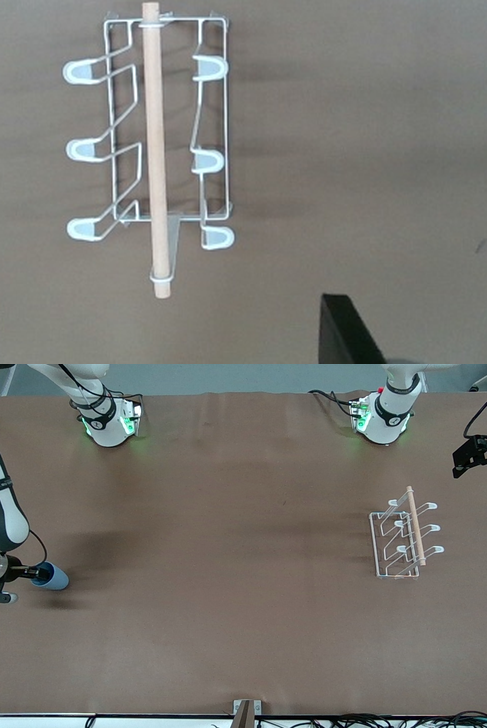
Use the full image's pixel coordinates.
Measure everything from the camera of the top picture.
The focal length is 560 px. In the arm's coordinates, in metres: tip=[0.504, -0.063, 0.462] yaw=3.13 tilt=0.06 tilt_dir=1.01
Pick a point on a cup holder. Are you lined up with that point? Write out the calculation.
Cup holder: at (152, 147)
Where the gripper would land: (196, 116)
Error right in the picture ≈ -0.032 m
Error up in the picture ≈ -0.001 m
Picture right, in the arm's axes = (cos(yaw), sin(yaw)) = (cos(3.13), sin(3.13)) = (-1.000, 0.012)
Picture up, in the arm's axes = (-sin(yaw), cos(yaw)) = (-0.012, -1.000)
Move = error right · picture right + error up · picture up = -0.032 · (-1.000, 0.012) + (-0.001) · (-0.012, -1.000) = (0.032, 0.001) m
Target = tip + move = (0.504, -0.063) + (0.032, 0.001) = (0.536, -0.062) m
Distance to move = √(0.032² + 0.001²) = 0.032 m
Lined up (within 0.02 m)? 0.032 ≥ 0.02, so no
